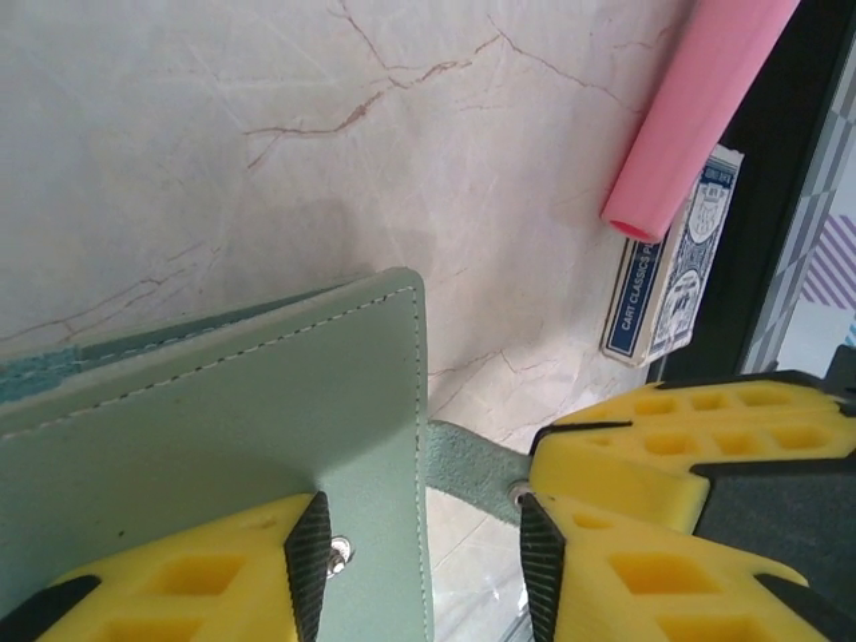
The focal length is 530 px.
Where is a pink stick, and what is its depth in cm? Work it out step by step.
Position in the image: (696, 107)
Edges: (658, 87), (727, 126)
Span in pixels = sqrt((727 - 658)**2 + (126 - 87)**2) = 79 px
Real span ~ 2.6 cm
Distance from the camera = focal length * real span / span in pixels = 530 * 2.6 / 79 = 17.4 cm
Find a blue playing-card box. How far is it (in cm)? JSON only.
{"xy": [669, 274], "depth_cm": 20.5}
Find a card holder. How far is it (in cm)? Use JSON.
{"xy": [228, 428], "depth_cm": 7.6}
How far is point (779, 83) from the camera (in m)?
0.22
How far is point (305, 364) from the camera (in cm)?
8.3
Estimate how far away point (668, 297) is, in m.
0.21
